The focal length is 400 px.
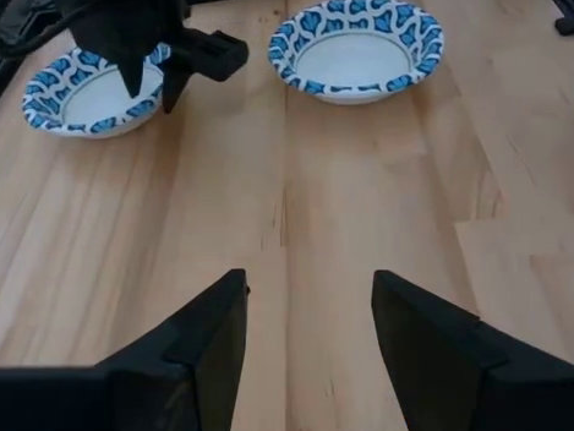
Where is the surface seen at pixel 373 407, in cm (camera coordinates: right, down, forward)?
(5.6, 12.4, 25.4)

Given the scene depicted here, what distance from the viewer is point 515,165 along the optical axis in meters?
0.352

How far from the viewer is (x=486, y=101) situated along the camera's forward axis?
1.327ft

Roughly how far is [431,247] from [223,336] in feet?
0.898

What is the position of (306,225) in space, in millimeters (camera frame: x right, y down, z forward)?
(17, 9, 344)

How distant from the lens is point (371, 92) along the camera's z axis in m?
0.368

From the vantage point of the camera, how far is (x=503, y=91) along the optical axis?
41.0 cm

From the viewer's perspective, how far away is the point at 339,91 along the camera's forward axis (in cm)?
37.5

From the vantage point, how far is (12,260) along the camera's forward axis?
1.189 feet

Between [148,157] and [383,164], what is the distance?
24.3 centimetres

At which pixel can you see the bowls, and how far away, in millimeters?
(354,59), 467 millimeters

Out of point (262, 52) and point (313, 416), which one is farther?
point (262, 52)

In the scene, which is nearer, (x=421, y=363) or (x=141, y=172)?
(x=421, y=363)

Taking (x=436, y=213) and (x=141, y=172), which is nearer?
(x=436, y=213)

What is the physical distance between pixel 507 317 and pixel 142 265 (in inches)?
11.37

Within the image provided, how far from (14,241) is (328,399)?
32.7cm

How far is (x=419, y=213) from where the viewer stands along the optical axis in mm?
336

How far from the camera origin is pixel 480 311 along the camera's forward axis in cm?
28.1
